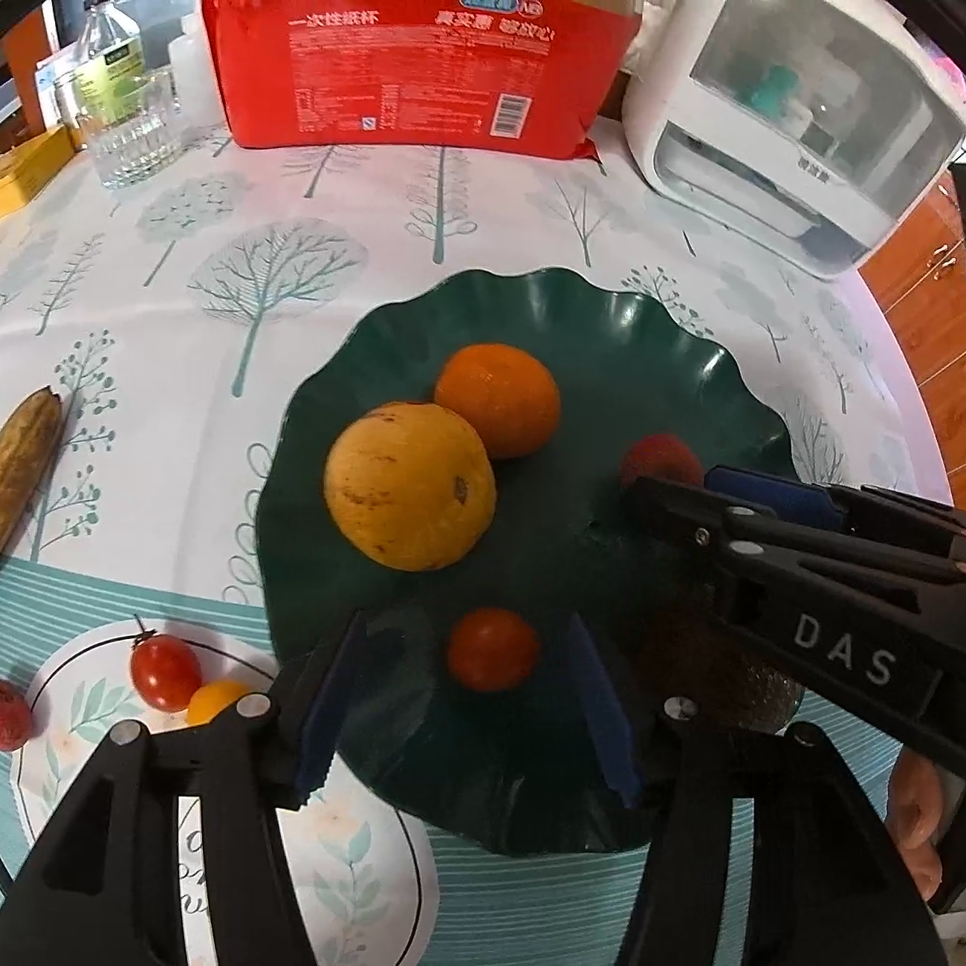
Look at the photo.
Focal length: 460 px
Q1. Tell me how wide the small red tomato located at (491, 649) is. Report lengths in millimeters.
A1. Roughly 30 millimeters.

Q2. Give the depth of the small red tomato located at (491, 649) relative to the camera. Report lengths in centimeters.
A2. Estimated at 14 centimeters.

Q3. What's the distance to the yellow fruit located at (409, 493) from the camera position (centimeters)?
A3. Close to 12 centimeters.

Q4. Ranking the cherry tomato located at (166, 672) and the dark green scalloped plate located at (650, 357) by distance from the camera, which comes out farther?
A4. The farther one is the dark green scalloped plate.

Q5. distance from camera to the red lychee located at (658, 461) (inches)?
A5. About 6 inches from the camera.

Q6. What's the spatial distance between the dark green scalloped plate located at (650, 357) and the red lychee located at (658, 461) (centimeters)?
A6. Roughly 7 centimeters in a straight line.

